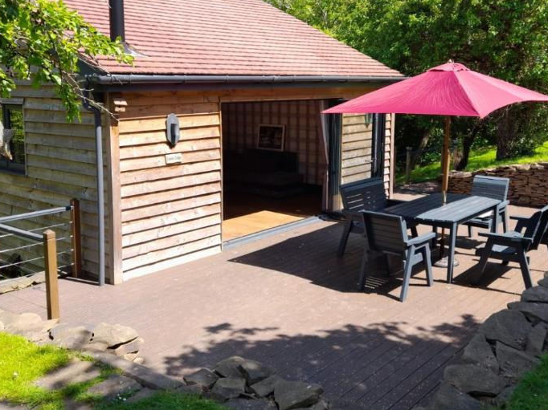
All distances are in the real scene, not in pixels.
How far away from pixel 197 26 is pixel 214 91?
8.15 ft

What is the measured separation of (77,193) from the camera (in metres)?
8.27

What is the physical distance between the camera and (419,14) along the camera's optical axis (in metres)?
15.6

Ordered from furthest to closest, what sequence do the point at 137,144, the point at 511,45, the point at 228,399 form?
the point at 511,45, the point at 137,144, the point at 228,399

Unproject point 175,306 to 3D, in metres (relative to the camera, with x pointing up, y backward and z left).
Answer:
(-1.16, -6.97, 1.13)

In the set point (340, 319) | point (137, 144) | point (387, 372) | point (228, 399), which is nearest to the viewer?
point (228, 399)

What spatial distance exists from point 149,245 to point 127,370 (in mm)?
3520

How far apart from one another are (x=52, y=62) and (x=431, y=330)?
4.65 m

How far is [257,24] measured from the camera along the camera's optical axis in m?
12.4

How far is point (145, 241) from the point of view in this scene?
8.14 meters

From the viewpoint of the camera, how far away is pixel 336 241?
978cm

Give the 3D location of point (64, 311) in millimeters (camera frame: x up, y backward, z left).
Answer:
(-1212, -6939, 2381)

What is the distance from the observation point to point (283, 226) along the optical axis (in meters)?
10.6

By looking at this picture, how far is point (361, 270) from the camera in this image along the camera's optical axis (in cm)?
727

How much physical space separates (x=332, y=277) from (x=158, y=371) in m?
3.18

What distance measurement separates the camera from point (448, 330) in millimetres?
6048

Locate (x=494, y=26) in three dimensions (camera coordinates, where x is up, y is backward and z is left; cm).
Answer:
(452, -1459, -559)

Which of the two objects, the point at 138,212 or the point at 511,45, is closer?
the point at 138,212

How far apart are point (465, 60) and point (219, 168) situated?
974 centimetres

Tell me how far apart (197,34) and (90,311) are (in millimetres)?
5306

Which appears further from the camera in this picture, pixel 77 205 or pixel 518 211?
pixel 518 211

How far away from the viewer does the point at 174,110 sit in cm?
826

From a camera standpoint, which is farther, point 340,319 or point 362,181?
point 362,181
